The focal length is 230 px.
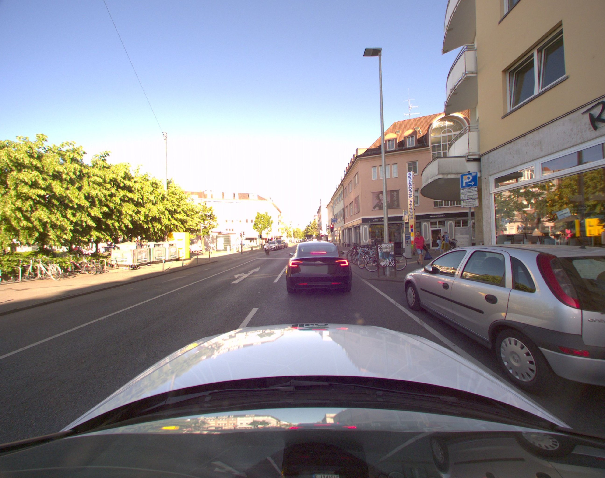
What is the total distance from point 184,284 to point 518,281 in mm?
9341

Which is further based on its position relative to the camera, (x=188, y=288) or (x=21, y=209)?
(x=21, y=209)

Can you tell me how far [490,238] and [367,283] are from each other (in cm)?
503

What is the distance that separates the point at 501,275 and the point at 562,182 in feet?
44.3

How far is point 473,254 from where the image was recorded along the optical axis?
3.19 meters

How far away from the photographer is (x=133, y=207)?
589 inches

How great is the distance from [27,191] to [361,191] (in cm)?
2584

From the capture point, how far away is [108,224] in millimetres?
13710

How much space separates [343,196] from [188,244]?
26.8 meters

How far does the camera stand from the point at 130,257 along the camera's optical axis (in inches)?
558

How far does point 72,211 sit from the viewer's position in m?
11.7

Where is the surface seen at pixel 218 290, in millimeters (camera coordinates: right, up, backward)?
(-2737, -1617, -6986)

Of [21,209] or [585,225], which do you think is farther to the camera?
[21,209]

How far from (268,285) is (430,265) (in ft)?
16.5

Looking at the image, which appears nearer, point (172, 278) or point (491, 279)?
point (491, 279)

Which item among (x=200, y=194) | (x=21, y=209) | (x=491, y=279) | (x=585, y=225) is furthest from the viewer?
(x=200, y=194)

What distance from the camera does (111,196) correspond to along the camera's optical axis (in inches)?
545

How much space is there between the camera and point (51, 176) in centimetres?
1125

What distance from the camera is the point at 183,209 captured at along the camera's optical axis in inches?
833

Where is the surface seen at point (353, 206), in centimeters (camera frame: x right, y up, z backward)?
(661, 434, -3201)

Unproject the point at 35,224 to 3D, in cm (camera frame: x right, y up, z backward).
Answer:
(-1214, 59, -1013)

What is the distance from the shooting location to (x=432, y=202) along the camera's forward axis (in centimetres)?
2463

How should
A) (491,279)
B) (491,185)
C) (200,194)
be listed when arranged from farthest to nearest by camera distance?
(200,194) > (491,185) > (491,279)
